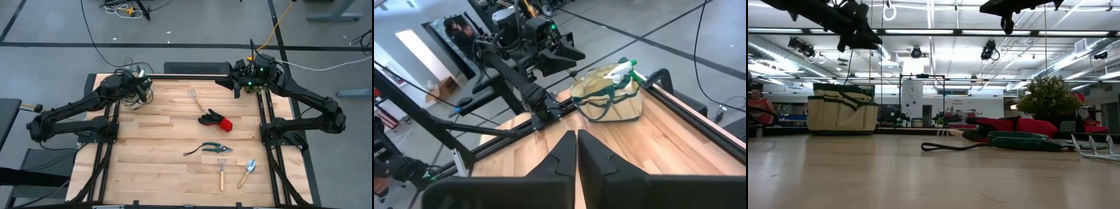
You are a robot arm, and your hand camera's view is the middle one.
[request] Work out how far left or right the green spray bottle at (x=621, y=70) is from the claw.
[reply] 6.3 inches to the right
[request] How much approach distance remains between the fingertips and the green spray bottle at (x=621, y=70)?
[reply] 16.3 inches
